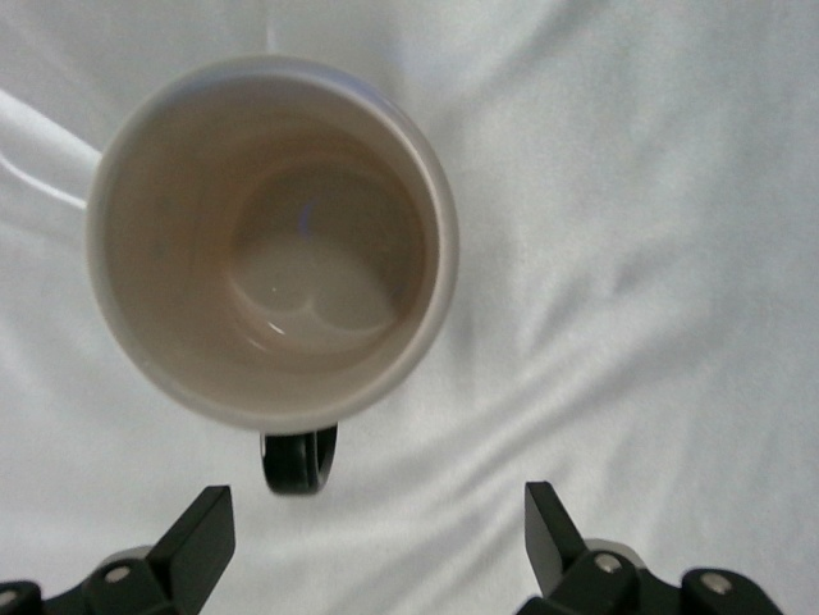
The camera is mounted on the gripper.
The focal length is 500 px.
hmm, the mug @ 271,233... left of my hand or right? Left.
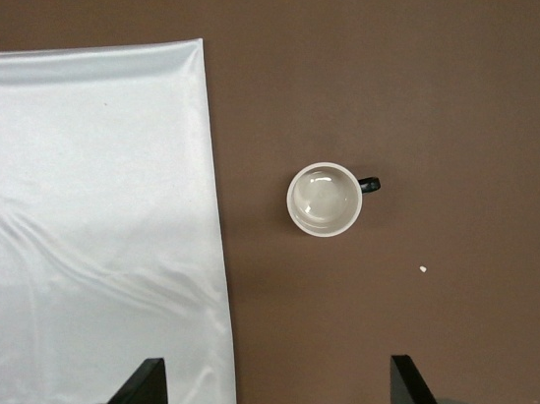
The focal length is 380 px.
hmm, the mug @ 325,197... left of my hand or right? Right.
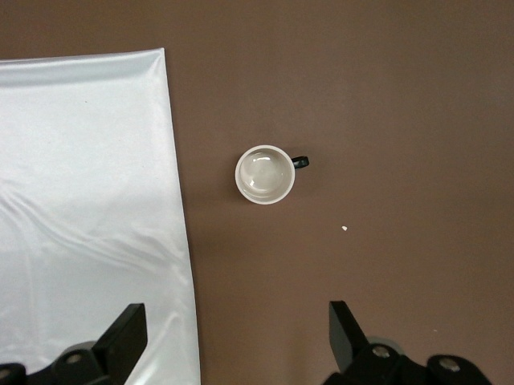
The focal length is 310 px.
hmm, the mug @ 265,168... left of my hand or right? Right.
